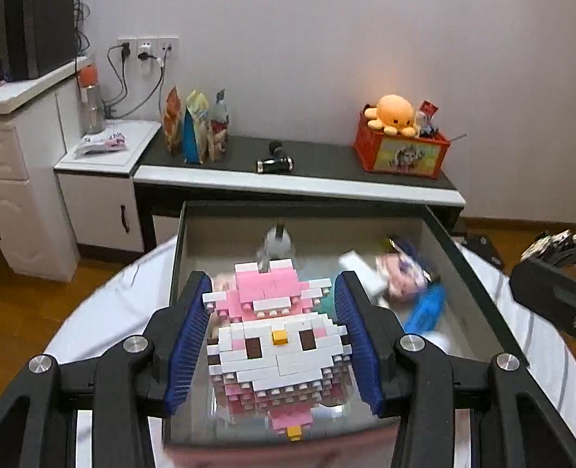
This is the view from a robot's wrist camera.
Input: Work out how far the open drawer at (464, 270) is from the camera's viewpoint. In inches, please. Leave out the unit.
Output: 12.2
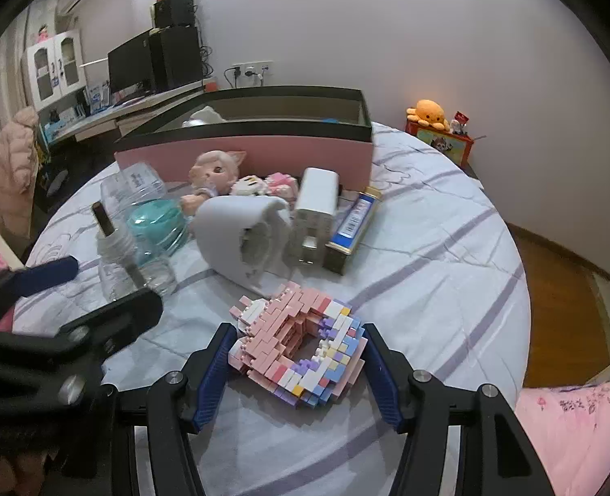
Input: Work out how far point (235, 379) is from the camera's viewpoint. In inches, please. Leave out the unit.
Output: 4.0
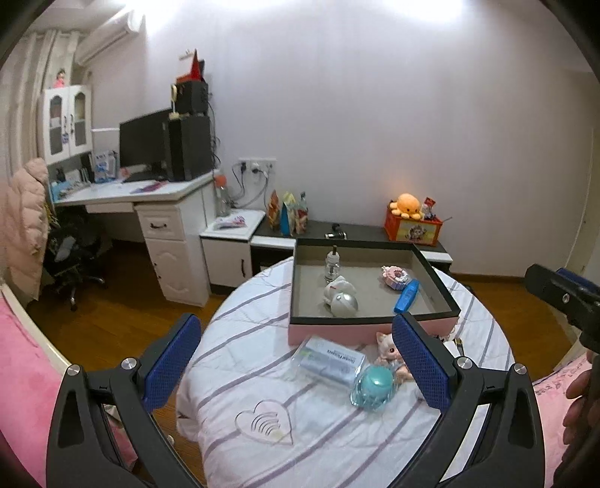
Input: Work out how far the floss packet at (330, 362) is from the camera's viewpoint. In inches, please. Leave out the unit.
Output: 10.4
